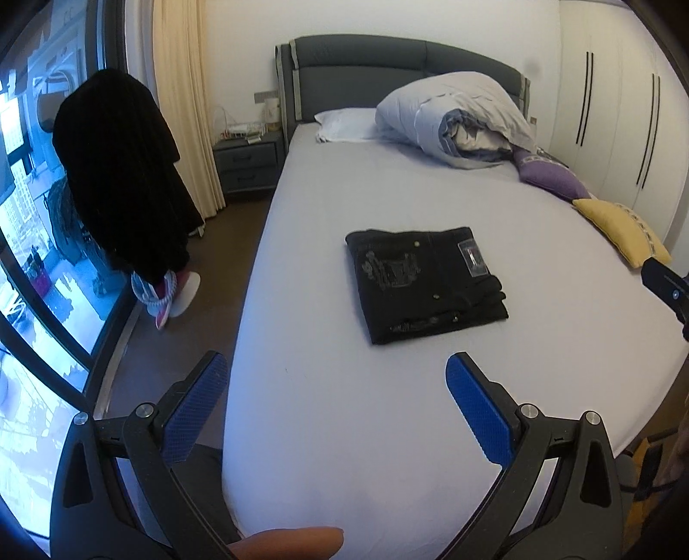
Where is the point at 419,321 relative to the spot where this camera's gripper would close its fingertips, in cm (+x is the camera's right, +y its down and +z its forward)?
(10.8, 1.9, 21.2)

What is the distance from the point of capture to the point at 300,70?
1.356 meters

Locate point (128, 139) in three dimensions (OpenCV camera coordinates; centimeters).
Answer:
(-69.5, -46.7, 58.8)

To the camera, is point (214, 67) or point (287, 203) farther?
point (214, 67)

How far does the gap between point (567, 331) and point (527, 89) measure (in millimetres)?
2427

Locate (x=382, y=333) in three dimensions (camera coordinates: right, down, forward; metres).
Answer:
(0.055, 0.066, 0.332)

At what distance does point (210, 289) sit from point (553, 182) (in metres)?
1.615

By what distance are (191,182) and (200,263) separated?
506 millimetres

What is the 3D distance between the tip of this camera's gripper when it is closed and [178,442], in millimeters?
86

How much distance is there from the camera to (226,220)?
1539 millimetres

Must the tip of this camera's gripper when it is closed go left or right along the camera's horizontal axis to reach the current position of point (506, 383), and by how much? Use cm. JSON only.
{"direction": "right", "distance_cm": 21.3}

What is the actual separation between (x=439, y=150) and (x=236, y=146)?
1.196 meters

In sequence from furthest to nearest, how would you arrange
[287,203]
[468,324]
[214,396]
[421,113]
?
1. [421,113]
2. [287,203]
3. [468,324]
4. [214,396]

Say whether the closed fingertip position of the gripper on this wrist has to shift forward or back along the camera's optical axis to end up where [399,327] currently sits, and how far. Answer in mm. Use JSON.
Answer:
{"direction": "forward", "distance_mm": 206}

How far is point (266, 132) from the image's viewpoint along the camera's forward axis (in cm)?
156.0

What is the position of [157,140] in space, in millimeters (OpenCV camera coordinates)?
(-658, -511, 717)

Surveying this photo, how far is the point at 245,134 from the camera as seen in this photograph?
1.494m

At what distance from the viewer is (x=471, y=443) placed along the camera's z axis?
8.90 inches

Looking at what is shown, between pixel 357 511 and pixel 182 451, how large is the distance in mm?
210

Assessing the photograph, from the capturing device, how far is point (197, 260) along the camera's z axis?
1262 millimetres

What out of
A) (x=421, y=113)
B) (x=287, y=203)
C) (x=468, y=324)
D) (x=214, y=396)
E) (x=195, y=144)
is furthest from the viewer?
(x=195, y=144)

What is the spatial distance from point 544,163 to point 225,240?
1.678 meters

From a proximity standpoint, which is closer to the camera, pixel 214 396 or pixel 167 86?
pixel 214 396

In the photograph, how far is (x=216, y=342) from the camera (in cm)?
92.1

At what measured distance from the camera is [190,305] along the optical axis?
3.425ft

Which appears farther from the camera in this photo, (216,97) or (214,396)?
(216,97)

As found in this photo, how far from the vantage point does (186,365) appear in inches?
33.28
